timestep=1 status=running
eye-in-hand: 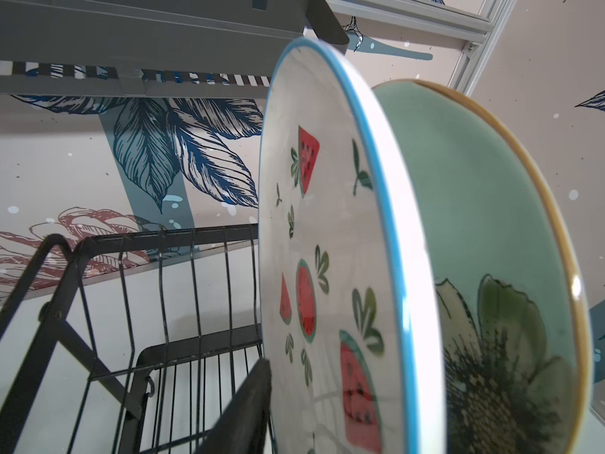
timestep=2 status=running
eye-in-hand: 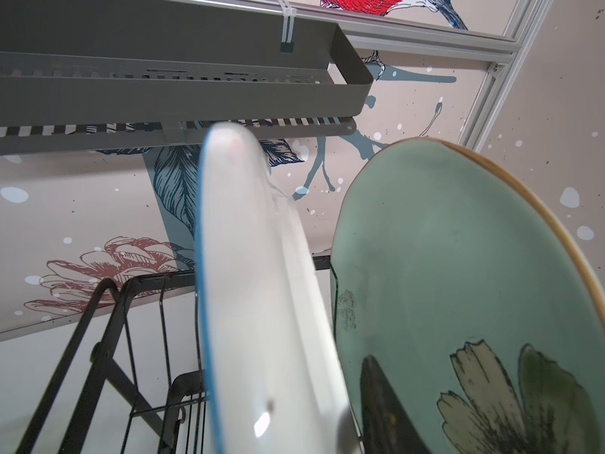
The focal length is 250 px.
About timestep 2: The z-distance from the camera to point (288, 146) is 46 cm.
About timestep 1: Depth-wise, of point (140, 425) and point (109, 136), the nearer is point (140, 425).
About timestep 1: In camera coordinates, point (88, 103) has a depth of 35 cm.
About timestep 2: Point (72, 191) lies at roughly 39 cm from the camera.
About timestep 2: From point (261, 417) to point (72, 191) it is 46 cm.
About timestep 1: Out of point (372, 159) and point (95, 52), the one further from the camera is point (95, 52).
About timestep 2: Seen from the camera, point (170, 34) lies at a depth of 28 cm.
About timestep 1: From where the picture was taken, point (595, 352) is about 41 cm away.
